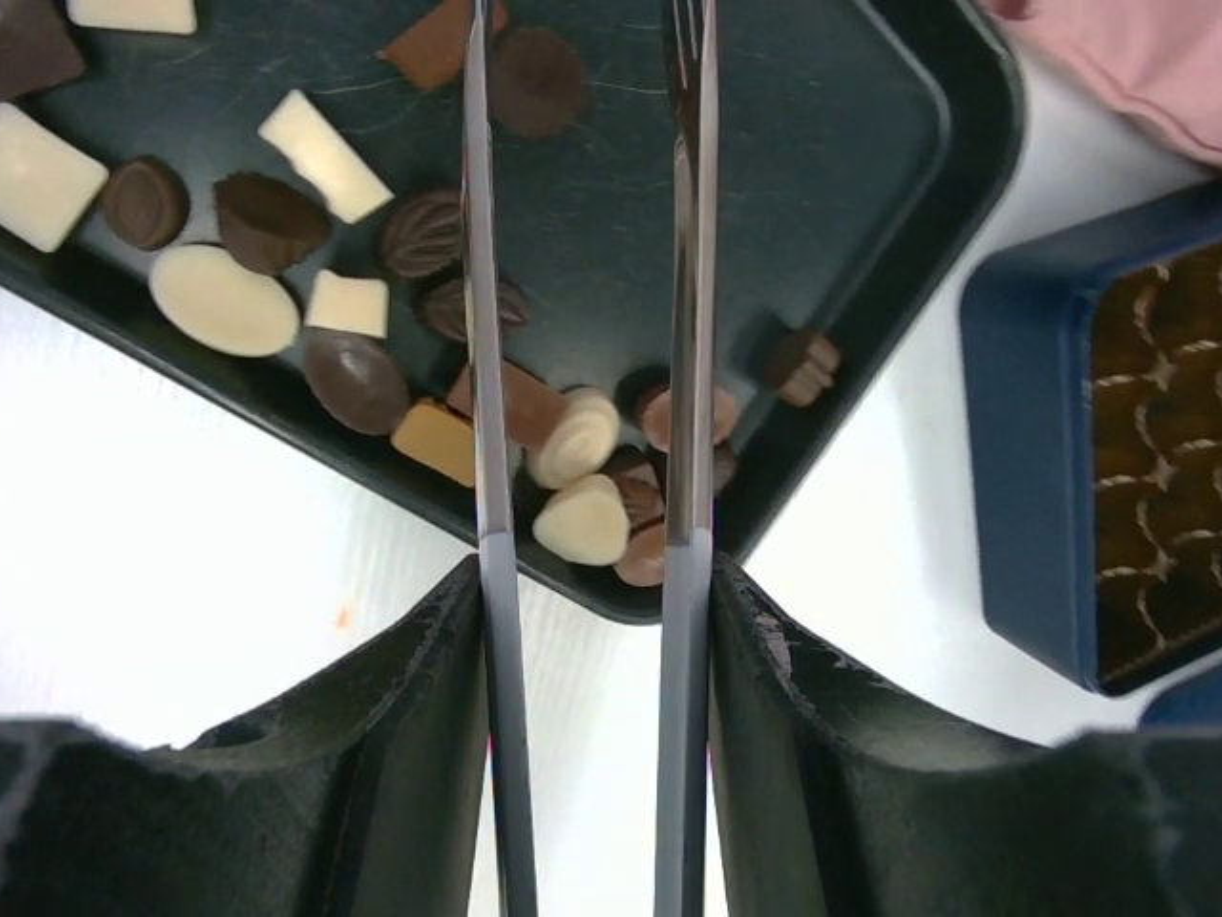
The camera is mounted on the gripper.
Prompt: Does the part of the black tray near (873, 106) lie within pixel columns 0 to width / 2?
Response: no

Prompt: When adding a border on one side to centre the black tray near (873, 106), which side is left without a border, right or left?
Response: left

